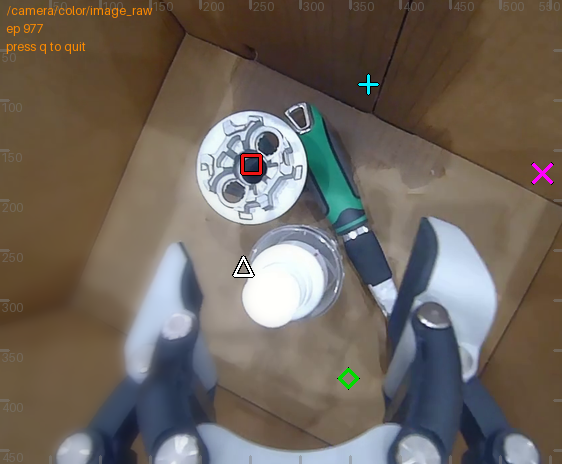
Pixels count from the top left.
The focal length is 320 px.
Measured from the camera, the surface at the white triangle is 22.9 cm away.
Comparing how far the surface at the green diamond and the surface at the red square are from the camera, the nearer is the surface at the red square.
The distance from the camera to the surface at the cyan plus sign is 17.0 cm.
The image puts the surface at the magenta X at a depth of 16.1 cm.
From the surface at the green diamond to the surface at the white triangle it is 10.5 cm.
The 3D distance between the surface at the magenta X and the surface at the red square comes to 16.0 cm.
